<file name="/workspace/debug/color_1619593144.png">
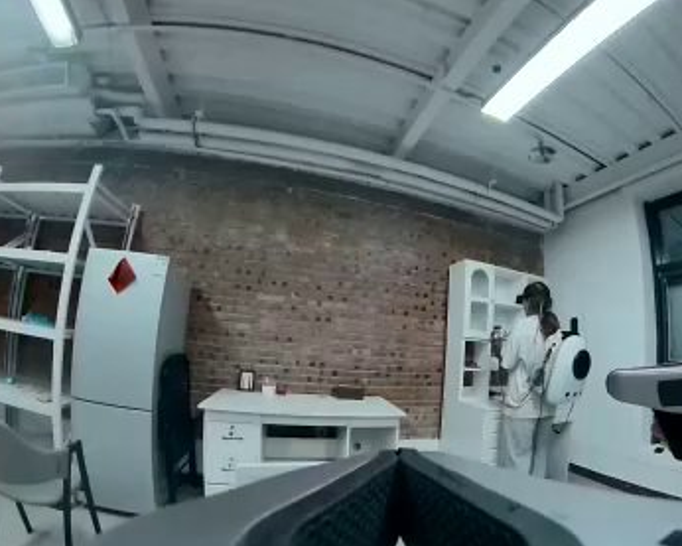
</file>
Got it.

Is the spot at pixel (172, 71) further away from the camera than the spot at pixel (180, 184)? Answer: nope
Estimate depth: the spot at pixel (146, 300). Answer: 1.49 meters
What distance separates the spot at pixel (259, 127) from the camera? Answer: 2.45 meters
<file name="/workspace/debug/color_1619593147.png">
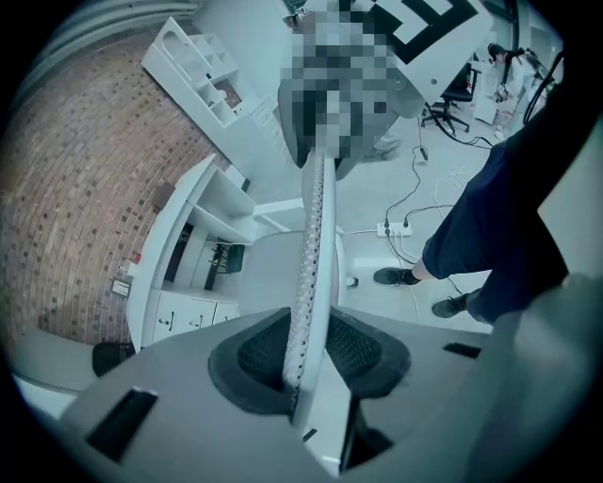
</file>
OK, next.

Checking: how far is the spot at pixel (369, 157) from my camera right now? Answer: 1.16 meters
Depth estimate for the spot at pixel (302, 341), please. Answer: 0.08 meters
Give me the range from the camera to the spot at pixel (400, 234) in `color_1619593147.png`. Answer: 0.78 meters
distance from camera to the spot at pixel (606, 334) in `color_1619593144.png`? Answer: 1.90 meters
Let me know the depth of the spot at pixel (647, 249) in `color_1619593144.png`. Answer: 1.73 meters
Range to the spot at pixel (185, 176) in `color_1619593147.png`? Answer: 0.85 meters
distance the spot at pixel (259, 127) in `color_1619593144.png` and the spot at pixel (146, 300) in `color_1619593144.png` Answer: 1.70 meters
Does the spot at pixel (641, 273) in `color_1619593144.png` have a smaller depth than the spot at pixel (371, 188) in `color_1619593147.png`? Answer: nope
